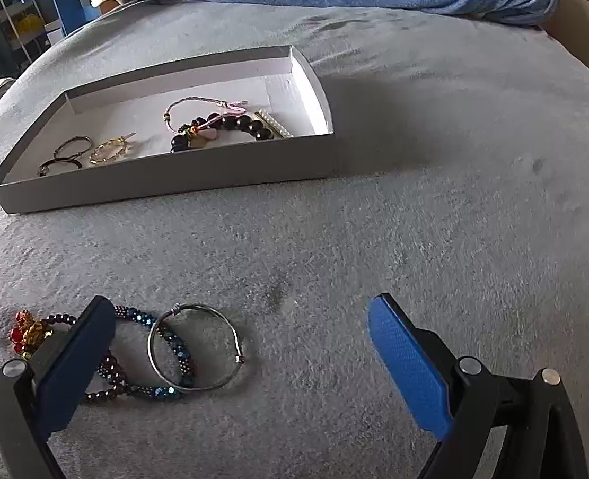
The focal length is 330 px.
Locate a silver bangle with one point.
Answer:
(198, 349)

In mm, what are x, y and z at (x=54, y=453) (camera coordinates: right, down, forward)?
(-114, 116, 106)

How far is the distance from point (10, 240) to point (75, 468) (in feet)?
0.65

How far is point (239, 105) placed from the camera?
0.965 feet

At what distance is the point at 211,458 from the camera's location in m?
0.12

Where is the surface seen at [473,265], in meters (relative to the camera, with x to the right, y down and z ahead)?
(0.111, 0.018, 0.179)

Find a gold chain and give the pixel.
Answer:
(110, 150)

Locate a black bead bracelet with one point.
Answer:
(227, 125)

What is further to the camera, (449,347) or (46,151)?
(46,151)

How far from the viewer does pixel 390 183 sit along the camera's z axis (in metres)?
0.22

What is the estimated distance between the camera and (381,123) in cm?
27.5

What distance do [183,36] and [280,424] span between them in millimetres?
603

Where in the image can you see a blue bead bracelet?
(168, 351)

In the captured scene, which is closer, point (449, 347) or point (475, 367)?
point (475, 367)

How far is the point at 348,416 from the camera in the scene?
0.13 metres

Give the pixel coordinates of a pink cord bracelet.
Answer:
[201, 107]

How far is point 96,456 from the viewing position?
11.1cm

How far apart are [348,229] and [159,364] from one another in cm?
13.2

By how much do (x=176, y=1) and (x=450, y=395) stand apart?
102.9 centimetres

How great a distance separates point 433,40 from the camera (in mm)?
446

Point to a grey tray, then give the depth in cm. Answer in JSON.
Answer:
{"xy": [158, 186], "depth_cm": 21.3}

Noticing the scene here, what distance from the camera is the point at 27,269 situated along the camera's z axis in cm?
17.9

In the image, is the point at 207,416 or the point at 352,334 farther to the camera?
the point at 352,334
